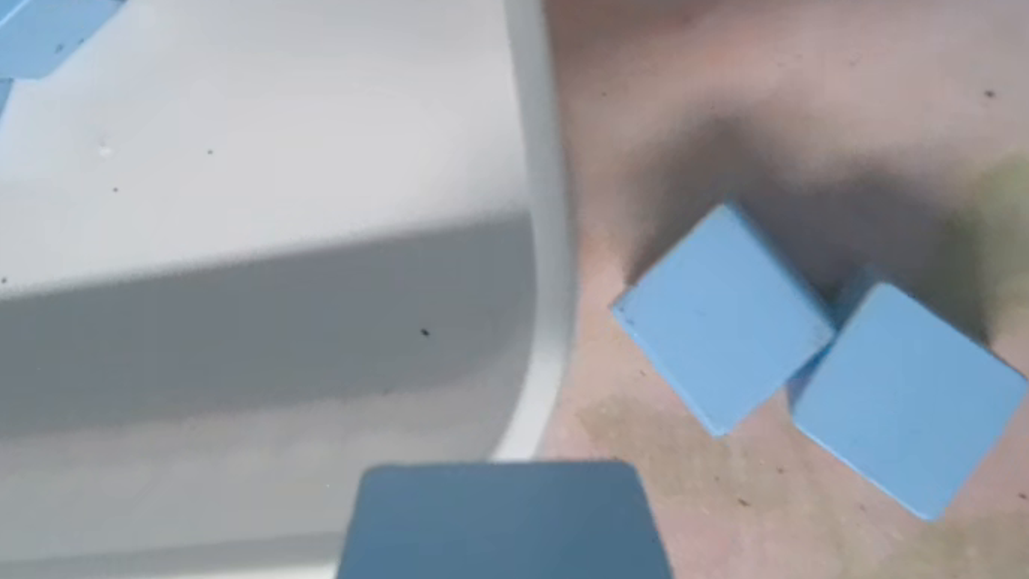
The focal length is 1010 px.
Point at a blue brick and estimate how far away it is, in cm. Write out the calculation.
Pixel: (721, 313)
Endpoints: (662, 376), (785, 265)
Size in the image = √((785 - 662)² + (376 - 265)²) = 166 px
Actual size ≈ 2.9 cm
Distance = focal length · actual size / size in the image = 1010 · 2.9 / 166 = 17.6 cm
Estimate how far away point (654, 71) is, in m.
0.215
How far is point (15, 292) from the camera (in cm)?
25.6
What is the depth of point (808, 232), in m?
0.208
